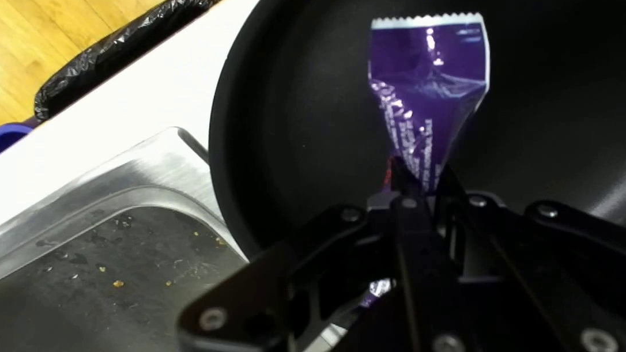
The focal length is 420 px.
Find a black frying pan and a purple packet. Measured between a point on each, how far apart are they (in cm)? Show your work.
Black frying pan: pixel (586, 137), depth ≈ 25.9 cm
Purple packet: pixel (427, 63), depth ≈ 14.5 cm
Gap in the image plane ≈ 12.2 cm
Depth gap = 25.9 - 14.5 = 11.4 cm
Total distance = √(gap in the image plane² + depth gap²) = √(12.2² + 11.4²) = 16.7 cm
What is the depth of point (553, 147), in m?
0.264
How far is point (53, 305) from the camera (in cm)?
54.2
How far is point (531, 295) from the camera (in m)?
0.084
